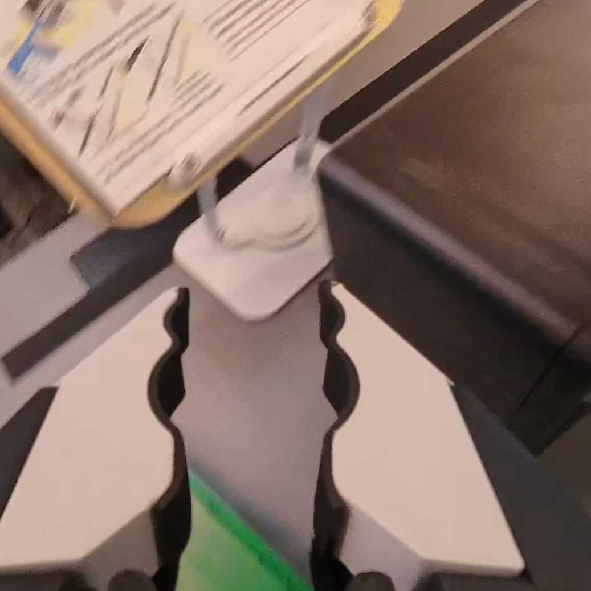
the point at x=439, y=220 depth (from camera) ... 0.216 meters
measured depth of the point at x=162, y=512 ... 0.065 meters
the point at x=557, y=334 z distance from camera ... 0.177 meters
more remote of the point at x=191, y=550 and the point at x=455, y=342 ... the point at x=191, y=550
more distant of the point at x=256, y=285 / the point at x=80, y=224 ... the point at x=80, y=224
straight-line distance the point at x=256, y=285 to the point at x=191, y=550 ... 0.256 meters
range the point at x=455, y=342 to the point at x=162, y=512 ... 0.205 meters
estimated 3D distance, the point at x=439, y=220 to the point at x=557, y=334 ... 0.069 meters
